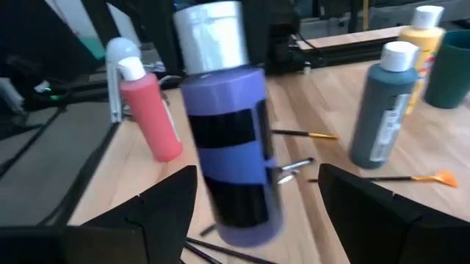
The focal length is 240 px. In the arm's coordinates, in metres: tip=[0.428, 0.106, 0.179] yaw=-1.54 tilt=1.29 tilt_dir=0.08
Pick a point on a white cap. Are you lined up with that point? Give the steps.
White cap: pixel (428, 13)
Where the gripper would land if it went straight down: (262, 172)
Gap right in the picture ≈ 0.239 m
Gap up in the picture ≈ 0.269 m
Picture right, in the arm's axes = (cos(yaw), sin(yaw)) = (cos(-1.54), sin(-1.54)) = (0.031, -1.000)
Picture up, in the arm's axes = (-sin(yaw), cos(yaw)) = (1.000, 0.031)
Move = gap right × picture right + gap up × picture up = 0.239 × (0.031, -1.000) + 0.269 × (1.000, 0.031) = (0.276, -0.231) m
Goal = tip + move = (0.428, 0.106) + (0.276, -0.231) = (0.704, -0.125) m
Distance to move = √(0.276² + (-0.231)²) = 0.360 m
Lined up (within 0.02 m)? 0.360 ≥ 0.02, so no
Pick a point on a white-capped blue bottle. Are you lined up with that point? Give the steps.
White-capped blue bottle: pixel (392, 74)
Where the gripper would land if it went straight down: (262, 172)
Gap right in the picture ≈ 0.144 m
Gap up in the picture ≈ 0.158 m
Picture right, in the arm's axes = (cos(yaw), sin(yaw)) = (cos(-1.54), sin(-1.54)) = (0.031, -1.000)
Picture up, in the arm's axes = (-sin(yaw), cos(yaw)) = (1.000, 0.031)
Move = gap right × picture right + gap up × picture up = 0.144 × (0.031, -1.000) + 0.158 × (1.000, 0.031) = (0.162, -0.139) m
Goal = tip + move = (0.428, 0.106) + (0.162, -0.139) = (0.590, -0.033) m
Distance to move = √(0.162² + (-0.139)²) = 0.213 m
Lined up (within 0.02 m)? 0.213 ≥ 0.02, so no
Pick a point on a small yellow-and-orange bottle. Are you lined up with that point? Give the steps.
Small yellow-and-orange bottle: pixel (423, 34)
Where the gripper would land if it went straight down: (262, 172)
Gap right in the picture ≈ 0.234 m
Gap up in the picture ≈ 0.259 m
Picture right, in the arm's axes = (cos(yaw), sin(yaw)) = (cos(-1.54), sin(-1.54)) = (0.031, -1.000)
Picture up, in the arm's axes = (-sin(yaw), cos(yaw)) = (1.000, 0.031)
Move = gap right × picture right + gap up × picture up = 0.234 × (0.031, -1.000) + 0.259 × (1.000, 0.031) = (0.266, -0.226) m
Goal = tip + move = (0.428, 0.106) + (0.266, -0.226) = (0.694, -0.120) m
Distance to move = √(0.266² + (-0.226)²) = 0.349 m
Lined up (within 0.02 m)? 0.349 ≥ 0.02, so no
